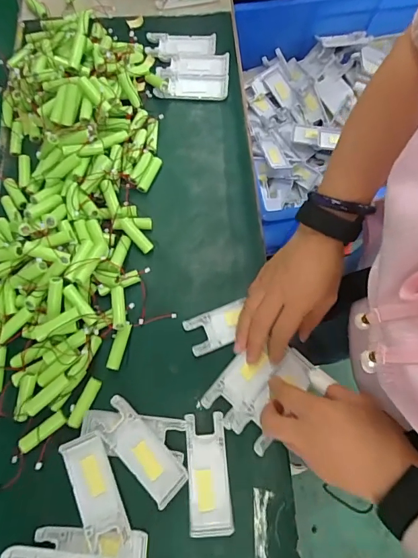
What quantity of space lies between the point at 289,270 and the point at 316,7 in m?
0.555

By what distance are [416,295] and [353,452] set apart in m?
0.173

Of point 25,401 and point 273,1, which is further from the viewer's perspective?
point 273,1

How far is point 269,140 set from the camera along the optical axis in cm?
75.2

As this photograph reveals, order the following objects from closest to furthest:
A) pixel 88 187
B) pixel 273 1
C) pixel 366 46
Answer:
pixel 88 187 < pixel 273 1 < pixel 366 46

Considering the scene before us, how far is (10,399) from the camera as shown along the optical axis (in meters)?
0.426

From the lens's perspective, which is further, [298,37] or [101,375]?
[298,37]

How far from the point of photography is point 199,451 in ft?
1.405

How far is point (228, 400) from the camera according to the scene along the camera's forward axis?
1.434ft

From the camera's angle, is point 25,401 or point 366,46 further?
point 366,46

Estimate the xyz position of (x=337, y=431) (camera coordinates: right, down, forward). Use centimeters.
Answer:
(10.8, 12.7, 35.5)

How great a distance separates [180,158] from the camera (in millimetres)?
524

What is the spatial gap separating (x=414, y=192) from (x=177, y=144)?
14.36 inches

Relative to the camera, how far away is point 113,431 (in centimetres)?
42.2

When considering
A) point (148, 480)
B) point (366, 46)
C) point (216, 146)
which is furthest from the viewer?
point (366, 46)

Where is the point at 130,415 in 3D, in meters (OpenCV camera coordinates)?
(-0.081, 0.137, 0.422)

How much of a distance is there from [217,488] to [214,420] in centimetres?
6.2

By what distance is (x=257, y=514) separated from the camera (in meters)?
0.423

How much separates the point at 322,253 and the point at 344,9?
558 mm

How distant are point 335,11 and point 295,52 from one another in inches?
3.93

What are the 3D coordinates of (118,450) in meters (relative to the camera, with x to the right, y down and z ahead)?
(-0.092, 0.170, 0.419)

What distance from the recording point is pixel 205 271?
47.6 cm

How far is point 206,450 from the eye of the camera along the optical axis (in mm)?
428
